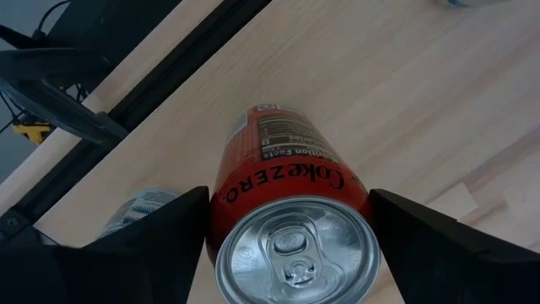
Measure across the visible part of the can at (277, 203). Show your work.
Real size ≈ 5.5 cm
Edge pixels: (211, 204), (368, 203)
Size in pixels = √((368 - 211)² + (204 - 203)²) = 157 px
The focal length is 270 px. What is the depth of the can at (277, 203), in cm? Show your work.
Distance from the camera = focal length · real size / size in pixels = 270 · 5.5 / 157 = 9.5 cm
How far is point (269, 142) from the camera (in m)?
0.109
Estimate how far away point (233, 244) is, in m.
0.086
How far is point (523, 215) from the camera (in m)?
0.301
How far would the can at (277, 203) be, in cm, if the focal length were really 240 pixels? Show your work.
Distance from the camera = focal length · real size / size in pixels = 240 · 5.5 / 157 = 8.4 cm
